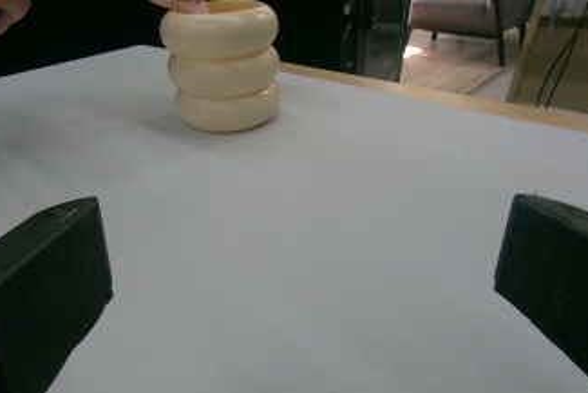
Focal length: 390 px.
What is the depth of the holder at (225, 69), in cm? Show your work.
Physical size ≈ 9.7 cm
Opposite edges: (168, 68), (279, 63)
Size in the image = sqrt((279 - 168)^2 + (68 - 63)^2) = 111 px
Depth = focal length * physical size / size in the image = 390 * 9.7 / 111 = 34.1 cm
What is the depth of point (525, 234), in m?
0.081
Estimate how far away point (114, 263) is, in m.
0.221
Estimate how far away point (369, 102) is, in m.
0.416
